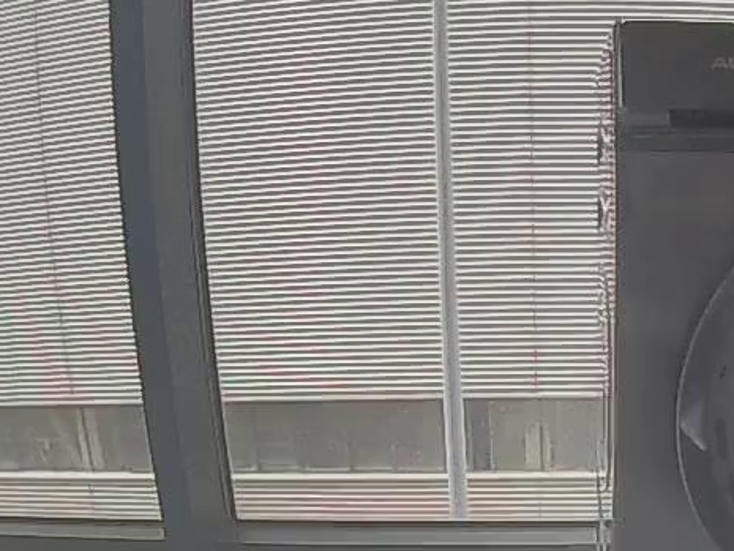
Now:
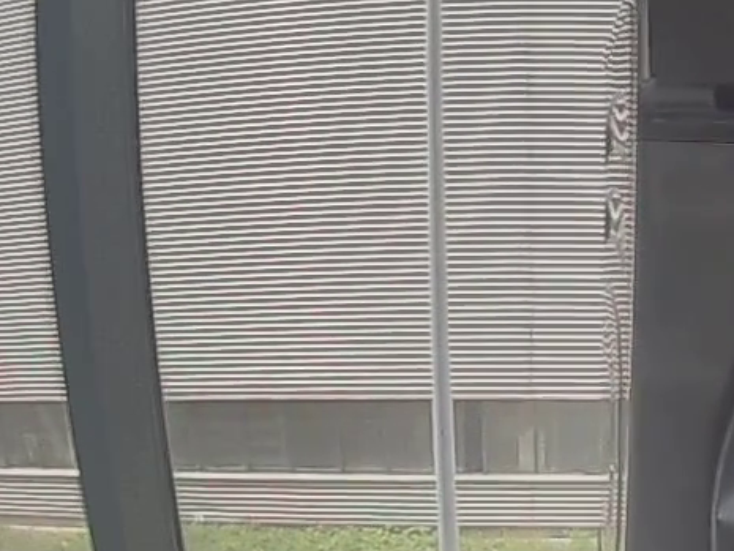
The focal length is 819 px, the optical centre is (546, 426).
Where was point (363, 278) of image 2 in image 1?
[393, 265]
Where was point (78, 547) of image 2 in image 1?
[138, 505]
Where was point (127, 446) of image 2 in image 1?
[187, 408]
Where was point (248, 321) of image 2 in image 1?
[292, 303]
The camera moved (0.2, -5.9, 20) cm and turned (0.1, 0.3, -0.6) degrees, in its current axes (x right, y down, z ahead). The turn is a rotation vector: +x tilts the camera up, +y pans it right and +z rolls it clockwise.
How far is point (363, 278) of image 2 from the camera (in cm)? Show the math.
Same point in image 1: (393, 265)
Lens distortion: small
Corrected for the turn = (393, 265) rotated by (-0.1, -0.3, 0.6) degrees = (390, 265)
Parallax in x = 390 - 363 = 27 px
Pixels from centre = 390 - 546 = -156 px
Depth = (focal length * move right - pixels from centre * move ahead) / parallax = (819 * 0.2 - (-156) * 20) / 27 = (163.8 - (-3120)) / 27 = 3283.8 / 27 = 121.6 cm
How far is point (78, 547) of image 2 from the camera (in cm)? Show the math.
Same point in image 1: (138, 505)
Lens distortion: too large to triangulate
Depth by eye ≈ 134.7 cm
